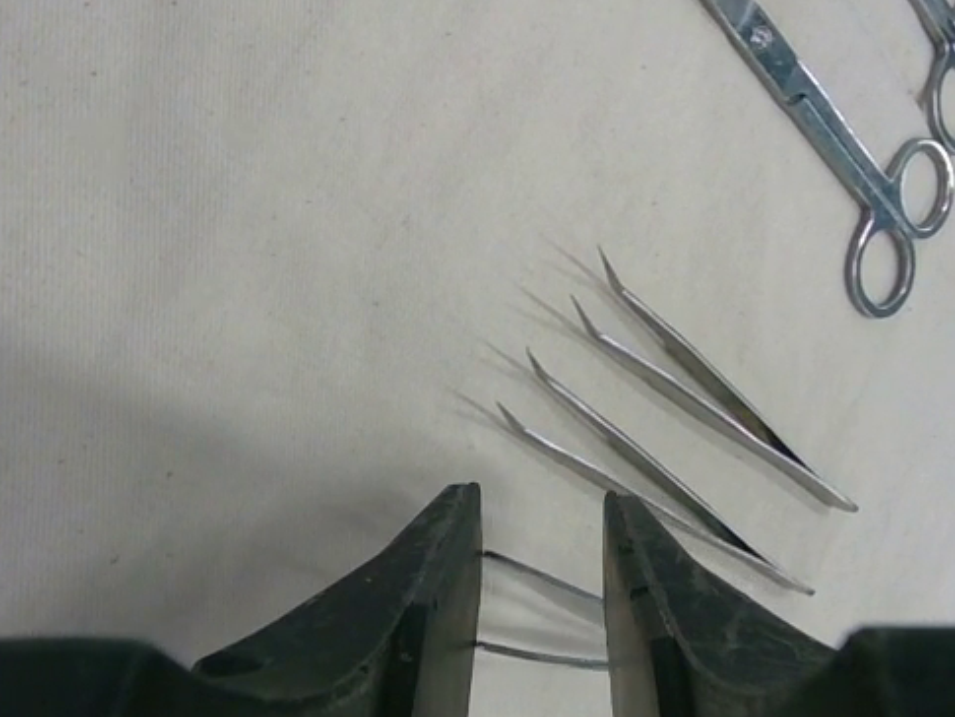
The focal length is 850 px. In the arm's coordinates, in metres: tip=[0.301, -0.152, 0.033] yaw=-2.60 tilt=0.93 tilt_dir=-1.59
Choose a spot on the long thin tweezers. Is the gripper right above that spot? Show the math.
Long thin tweezers: pixel (729, 412)
Going straight down, the gripper lands at: (480, 488)
Gap right in the image ≈ 0.071 m
Gap up in the image ≈ 0.009 m
Image right, in the arm's axes = (cos(yaw), sin(yaw)) = (cos(-2.60), sin(-2.60)) = (-0.857, -0.516)
Image up, in the arm's axes = (-sin(yaw), cos(yaw)) = (0.516, -0.857)
Move = gap right * image right + gap up * image up = 0.071 * (-0.857, -0.516) + 0.009 * (0.516, -0.857) = (-0.056, -0.044) m
Target = tip + move = (0.301, -0.152) + (-0.056, -0.044) = (0.245, -0.196) m
Distance to move = sqrt((-0.056)^2 + (-0.044)^2) = 0.071 m
Lined up (within 0.02 m)? 0.071 >= 0.02, so no
